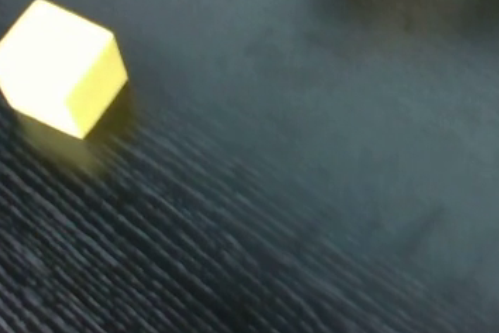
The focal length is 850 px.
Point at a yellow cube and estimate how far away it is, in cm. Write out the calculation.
Pixel: (55, 67)
Edges: (6, 32), (110, 102)
Size in pixels = sqrt((110 - 6)^2 + (102 - 32)^2) = 125 px
Real size ≈ 4.9 cm
Distance from the camera = focal length * real size / size in pixels = 850 * 4.9 / 125 = 33.3 cm
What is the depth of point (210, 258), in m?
0.34
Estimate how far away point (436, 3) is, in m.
0.41
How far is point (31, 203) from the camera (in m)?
0.34
